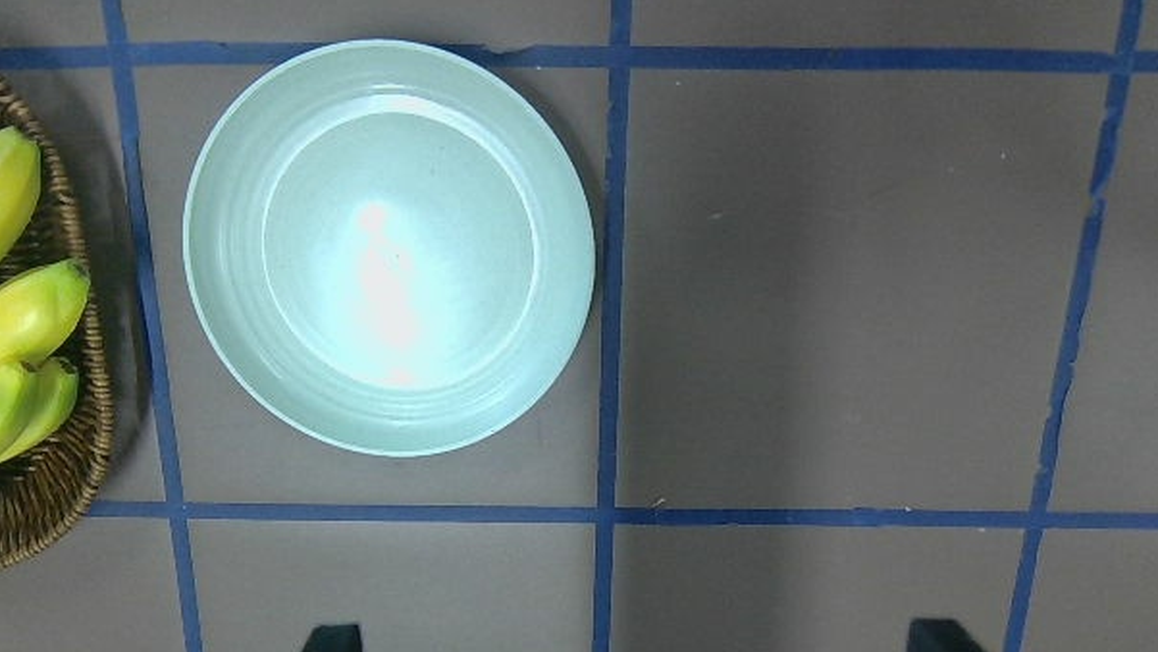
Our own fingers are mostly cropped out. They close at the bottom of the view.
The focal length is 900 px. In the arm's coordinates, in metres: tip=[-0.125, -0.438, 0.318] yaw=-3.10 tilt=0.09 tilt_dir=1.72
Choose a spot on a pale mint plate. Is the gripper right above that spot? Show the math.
Pale mint plate: pixel (392, 249)
Spot straight below the gripper: (597, 317)
Error right in the picture ~ -0.103 m
Error up in the picture ~ 0.037 m
Picture right, in the arm's axes = (cos(yaw), sin(yaw)) = (cos(-3.10), sin(-3.10)) = (-0.999, -0.042)
Picture up, in the arm's axes = (-sin(yaw), cos(yaw)) = (0.042, -0.999)
Move = error right * picture right + error up * picture up = -0.103 * (-0.999, -0.042) + 0.037 * (0.042, -0.999) = (0.104, -0.033) m
New position = tip + move = (-0.125, -0.438) + (0.104, -0.033) = (-0.021, -0.471) m
Length of the move = sqrt(0.104**2 + (-0.033)**2) = 0.109 m
Lined up (within 0.02 m)? 0.109 >= 0.02, so no
